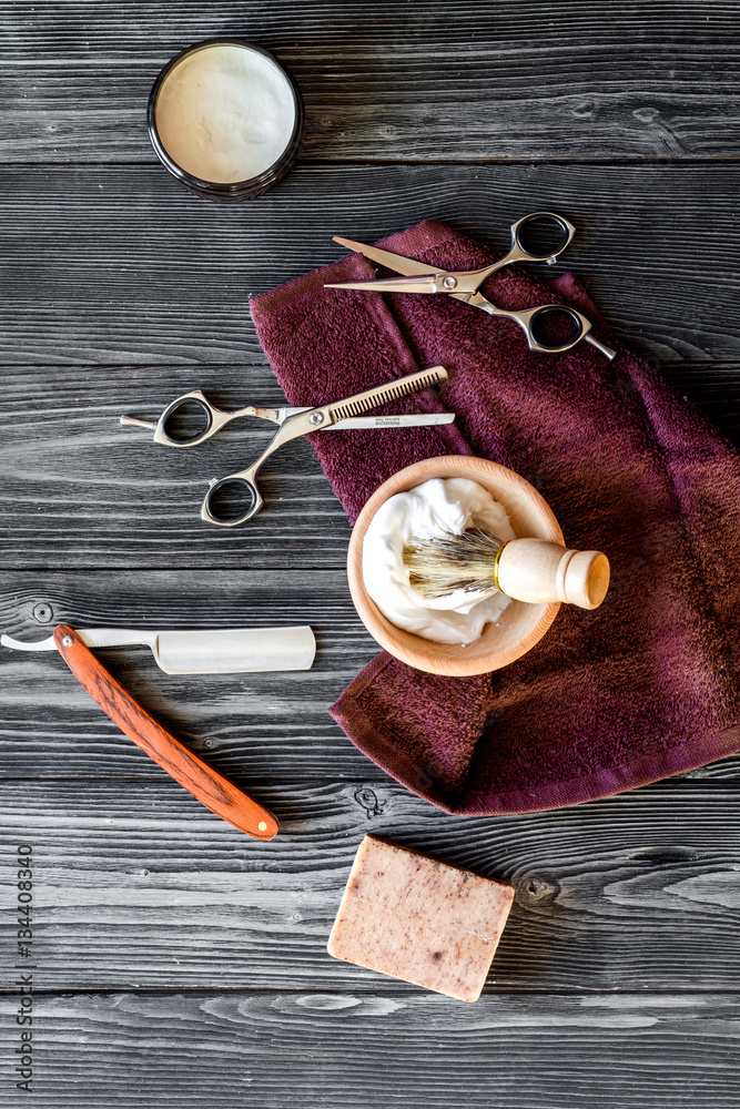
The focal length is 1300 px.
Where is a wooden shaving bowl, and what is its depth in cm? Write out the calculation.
Position in the image: (516, 612)
Opposite edges: (449, 677), (474, 457)
Span in pixels = √((474 - 449)² + (677 - 457)²) = 221 px
True span ≈ 10.8 cm
Depth = focal length × true span / span in pixels = 1300 × 10.8 / 221 = 63.5 cm
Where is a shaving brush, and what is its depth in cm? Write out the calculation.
Position in the image: (507, 568)
Opposite edges: (403, 557), (607, 579)
Span in pixels = √((607 - 403)² + (579 - 557)²) = 205 px
True span ≈ 9.5 cm
Depth = focal length × true span / span in pixels = 1300 × 9.5 / 205 = 60.2 cm
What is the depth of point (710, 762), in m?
0.691
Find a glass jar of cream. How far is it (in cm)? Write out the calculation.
Position in the image: (225, 119)
Opposite edges: (196, 43), (255, 195)
Span in pixels = √((255 - 196)² + (195 - 43)²) = 163 px
True span ≈ 8.5 cm
Depth = focal length × true span / span in pixels = 1300 × 8.5 / 163 = 67.8 cm
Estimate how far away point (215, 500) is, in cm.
70.0
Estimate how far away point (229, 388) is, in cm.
70.0
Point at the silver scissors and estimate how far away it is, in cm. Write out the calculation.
Position in the image: (291, 429)
Opposite edges: (124, 423), (444, 379)
Span in pixels = √((444 - 124)² + (423 - 379)²) = 323 px
True span ≈ 16.9 cm
Depth = focal length × true span / span in pixels = 1300 × 16.9 / 323 = 68.0 cm
